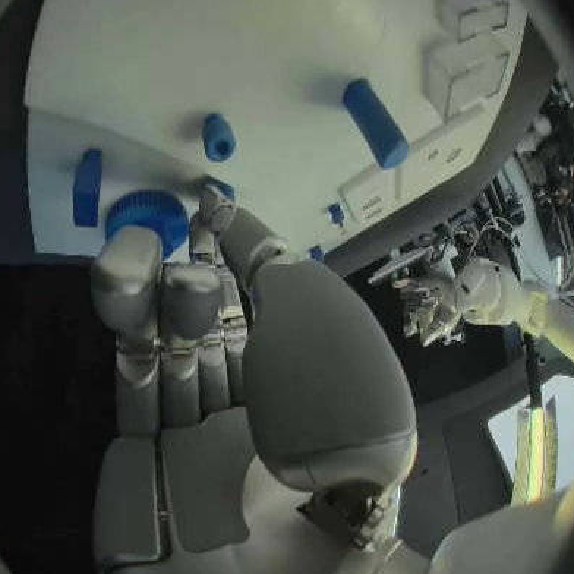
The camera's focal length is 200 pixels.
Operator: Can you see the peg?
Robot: yes
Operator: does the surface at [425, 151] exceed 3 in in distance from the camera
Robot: yes
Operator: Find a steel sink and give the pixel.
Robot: not found
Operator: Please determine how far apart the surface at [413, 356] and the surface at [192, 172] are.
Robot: 119 in
